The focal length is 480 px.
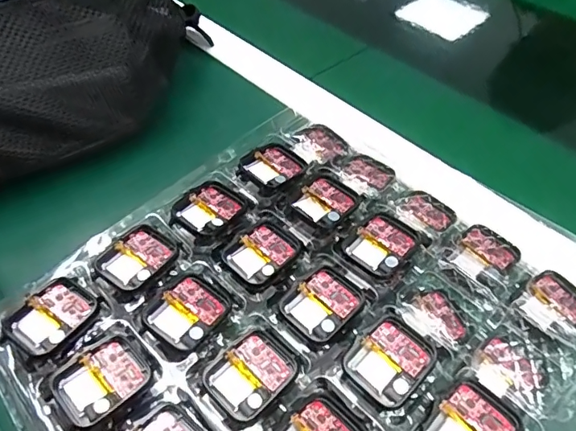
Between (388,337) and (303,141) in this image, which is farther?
(303,141)

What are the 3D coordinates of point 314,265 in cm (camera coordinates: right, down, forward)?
(1.6, 3.0, 29.0)

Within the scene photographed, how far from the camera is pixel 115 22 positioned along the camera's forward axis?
0.36 metres

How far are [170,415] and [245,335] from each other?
54 mm

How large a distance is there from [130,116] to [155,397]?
22.6 cm

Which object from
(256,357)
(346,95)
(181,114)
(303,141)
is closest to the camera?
(256,357)

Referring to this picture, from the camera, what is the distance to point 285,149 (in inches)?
14.01

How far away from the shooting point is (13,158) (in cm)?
33.7

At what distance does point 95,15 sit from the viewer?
1.162 feet

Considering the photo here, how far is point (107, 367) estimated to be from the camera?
0.818 ft

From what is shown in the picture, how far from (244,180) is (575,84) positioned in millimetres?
863

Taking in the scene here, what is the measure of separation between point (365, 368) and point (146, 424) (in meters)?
0.11

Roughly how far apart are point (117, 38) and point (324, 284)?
24.2 centimetres

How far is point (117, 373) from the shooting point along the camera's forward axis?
0.813 feet

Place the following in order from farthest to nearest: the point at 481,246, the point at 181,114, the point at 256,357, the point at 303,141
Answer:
the point at 181,114 > the point at 303,141 > the point at 481,246 > the point at 256,357

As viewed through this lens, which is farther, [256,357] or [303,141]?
[303,141]

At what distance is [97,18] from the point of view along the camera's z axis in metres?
0.35

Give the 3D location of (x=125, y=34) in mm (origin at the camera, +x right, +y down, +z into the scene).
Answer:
(-123, -137, 362)

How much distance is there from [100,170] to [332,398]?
0.24 meters

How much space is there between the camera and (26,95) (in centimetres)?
32.7

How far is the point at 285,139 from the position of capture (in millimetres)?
366

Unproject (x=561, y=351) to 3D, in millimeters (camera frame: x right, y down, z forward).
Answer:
(146, 73, 256)

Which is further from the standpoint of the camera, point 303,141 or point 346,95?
point 346,95
